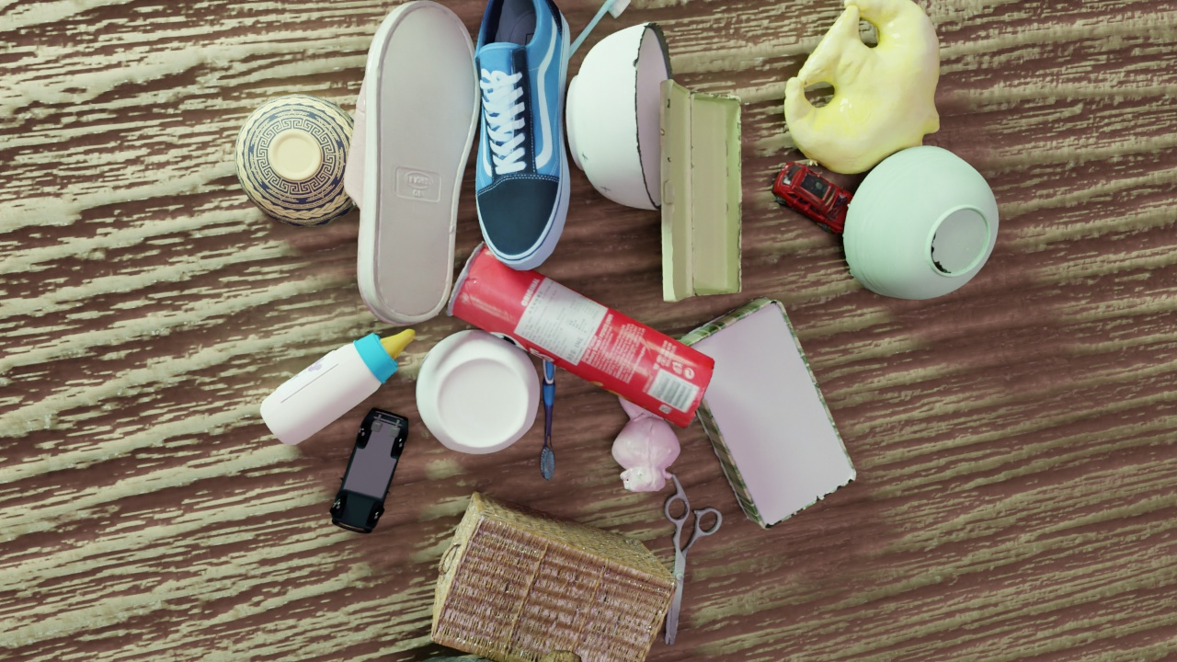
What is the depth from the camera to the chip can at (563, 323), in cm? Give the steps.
Edge pixels: (459, 276), (703, 396)
Real size across the line of sight ≈ 23.9 cm
Size in pixels = √((703 − 459)² + (396 − 276)²) = 272 px
Focal length ≈ 840 px
Distance from the camera = focal length × real size / size in pixels = 840 × 23.9 / 272 = 73.8 cm
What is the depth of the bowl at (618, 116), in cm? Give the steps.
Edge pixels: (645, 23), (630, 207)
Real size across the line of sight ≈ 15.8 cm
Size in pixels = √((645 − 630)² + (207 − 23)²) = 185 px
Distance from the camera = focal length × real size / size in pixels = 840 × 15.8 / 185 = 71.7 cm
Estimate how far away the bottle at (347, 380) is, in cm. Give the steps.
Edge pixels: (268, 429), (414, 332)
Real size across the line of sight ≈ 15.4 cm
Size in pixels = √((414 − 268)² + (429 − 332)²) = 175 px
Distance from the camera = focal length × real size / size in pixels = 840 × 15.4 / 175 = 73.9 cm
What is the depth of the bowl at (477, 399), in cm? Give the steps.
Edge pixels: (415, 392), (540, 392)
Real size across the line of sight ≈ 11.2 cm
Size in pixels = 540 − 415 = 125 px
Distance from the camera = focal length × real size / size in pixels = 840 × 11.2 / 125 = 75.3 cm
